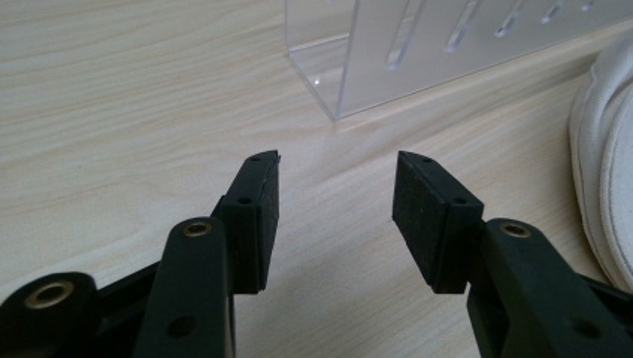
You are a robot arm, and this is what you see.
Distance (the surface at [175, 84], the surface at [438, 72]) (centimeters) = 15.8
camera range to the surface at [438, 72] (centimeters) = 19.3
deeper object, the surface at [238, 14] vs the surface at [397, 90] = surface at [238, 14]
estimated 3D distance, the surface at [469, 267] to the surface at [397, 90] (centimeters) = 13.1
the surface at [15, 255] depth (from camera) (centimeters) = 13.4
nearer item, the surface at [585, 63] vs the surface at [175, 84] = surface at [175, 84]
